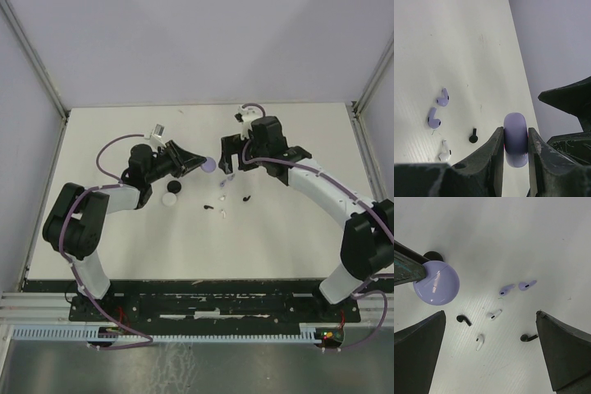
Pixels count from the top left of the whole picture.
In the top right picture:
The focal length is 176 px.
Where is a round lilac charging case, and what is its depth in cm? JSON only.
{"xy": [516, 152], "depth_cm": 14.2}
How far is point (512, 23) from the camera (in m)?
0.651
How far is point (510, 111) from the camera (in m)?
0.516
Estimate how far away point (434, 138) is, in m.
0.255
